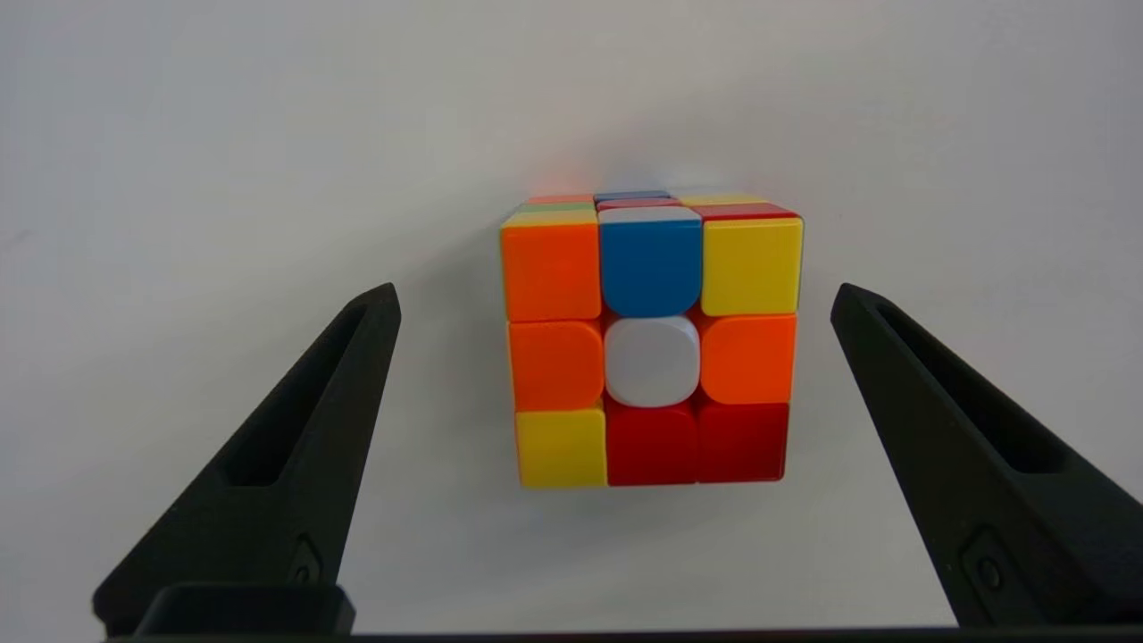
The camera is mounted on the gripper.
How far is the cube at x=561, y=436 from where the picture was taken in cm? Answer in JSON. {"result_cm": 11.7}
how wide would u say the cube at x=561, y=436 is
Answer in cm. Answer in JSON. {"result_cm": 1.8}
